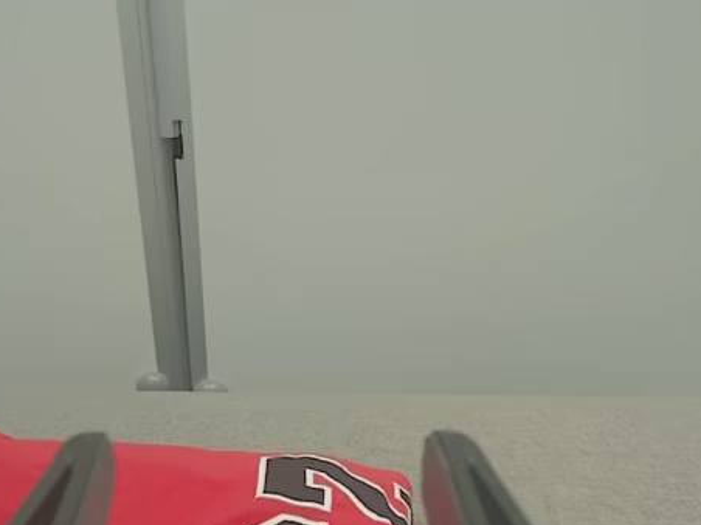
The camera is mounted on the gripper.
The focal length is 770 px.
Operator: Compare the spot at pixel <503, 318> with the spot at pixel <86, 483>: which one is closer to the camera? Reply in plain English.
Robot: The spot at pixel <86, 483> is nearer the lens.
Operator: Estimate depth: the spot at pixel <639, 408>. Use cm. No need to be exact. Reply in plain English.
Robot: Maybe 49 centimeters.
Operator: How far does the camera sit from the spot at pixel <645, 191>, in cm? No need to be exact. Reply in plain English.
Robot: Estimated at 75 centimeters.
